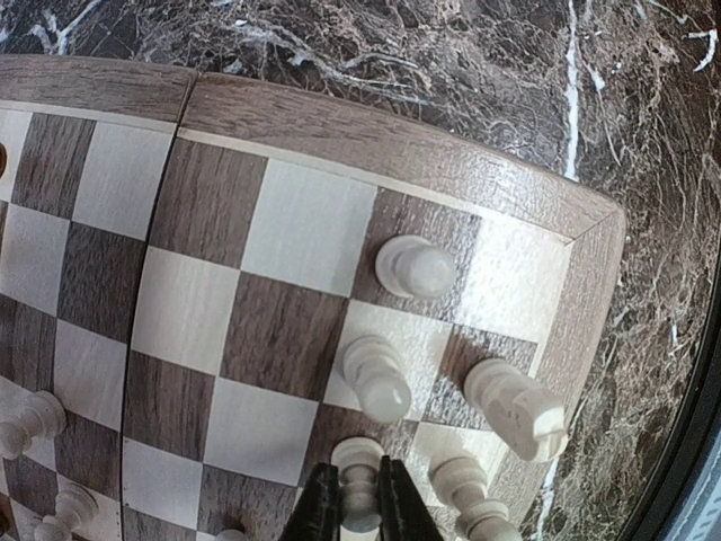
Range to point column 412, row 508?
about 3 in
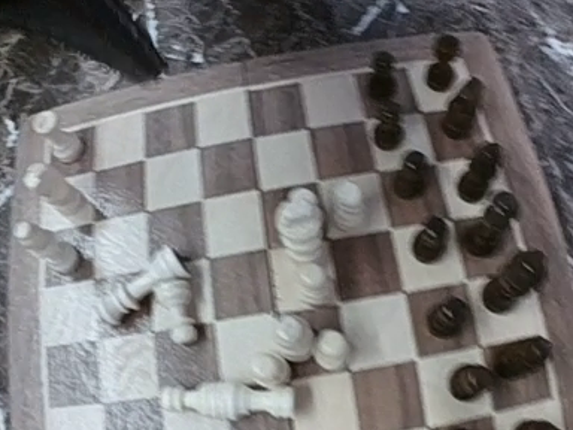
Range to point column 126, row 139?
about 11 in
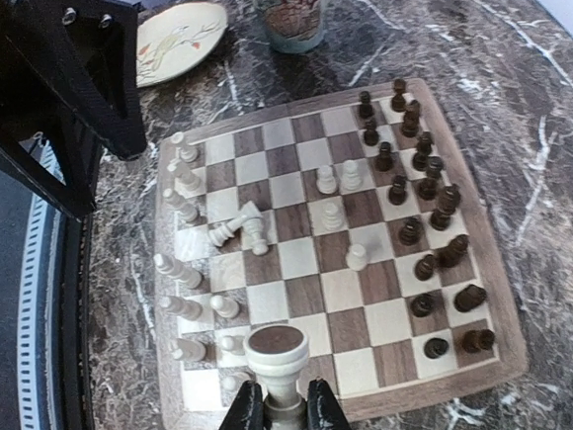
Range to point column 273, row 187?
about 12 in
